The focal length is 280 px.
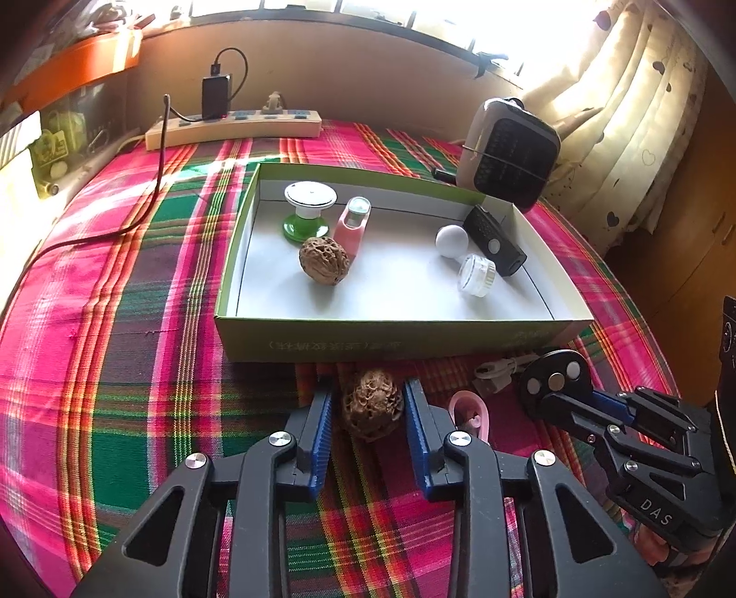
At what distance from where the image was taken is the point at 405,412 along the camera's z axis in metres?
0.111

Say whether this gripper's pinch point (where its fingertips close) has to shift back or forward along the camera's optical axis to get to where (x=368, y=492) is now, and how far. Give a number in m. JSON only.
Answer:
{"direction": "back", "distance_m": 0.026}

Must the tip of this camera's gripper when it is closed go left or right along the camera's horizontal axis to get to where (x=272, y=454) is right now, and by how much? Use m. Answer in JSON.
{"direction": "left", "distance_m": 0.027}

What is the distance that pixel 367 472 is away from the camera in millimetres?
110

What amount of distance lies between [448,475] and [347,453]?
0.190 ft

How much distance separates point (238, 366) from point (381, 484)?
86mm

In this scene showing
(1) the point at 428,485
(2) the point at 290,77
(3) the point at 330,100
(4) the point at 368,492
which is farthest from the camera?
(3) the point at 330,100

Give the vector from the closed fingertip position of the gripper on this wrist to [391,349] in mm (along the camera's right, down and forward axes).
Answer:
(11, -17, 4)

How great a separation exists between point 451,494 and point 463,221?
0.235 meters

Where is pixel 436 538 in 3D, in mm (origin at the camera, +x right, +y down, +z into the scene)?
(30, 101, 95)

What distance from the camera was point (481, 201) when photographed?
240 millimetres

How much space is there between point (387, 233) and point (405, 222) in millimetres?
29

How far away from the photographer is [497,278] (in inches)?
8.49

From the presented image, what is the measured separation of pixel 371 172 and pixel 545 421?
0.219 metres

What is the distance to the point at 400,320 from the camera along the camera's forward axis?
0.382ft

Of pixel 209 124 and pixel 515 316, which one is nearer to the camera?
pixel 515 316

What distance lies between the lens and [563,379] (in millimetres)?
131

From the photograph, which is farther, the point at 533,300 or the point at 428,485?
the point at 533,300

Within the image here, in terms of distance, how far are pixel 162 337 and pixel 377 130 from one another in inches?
18.28

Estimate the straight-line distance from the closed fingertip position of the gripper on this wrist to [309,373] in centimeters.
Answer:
2.9

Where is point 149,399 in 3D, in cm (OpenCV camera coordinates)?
(-10.5, 4.1, 10.1)

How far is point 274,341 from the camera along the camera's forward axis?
114 millimetres

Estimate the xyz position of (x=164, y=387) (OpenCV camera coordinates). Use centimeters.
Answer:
(-9.8, 3.6, 10.8)

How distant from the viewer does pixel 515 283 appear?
22.0 cm

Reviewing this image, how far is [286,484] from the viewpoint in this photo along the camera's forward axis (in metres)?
0.064

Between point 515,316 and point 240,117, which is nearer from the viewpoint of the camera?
point 515,316

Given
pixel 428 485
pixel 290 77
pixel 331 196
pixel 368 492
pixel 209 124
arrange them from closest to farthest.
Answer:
pixel 428 485 → pixel 368 492 → pixel 331 196 → pixel 209 124 → pixel 290 77
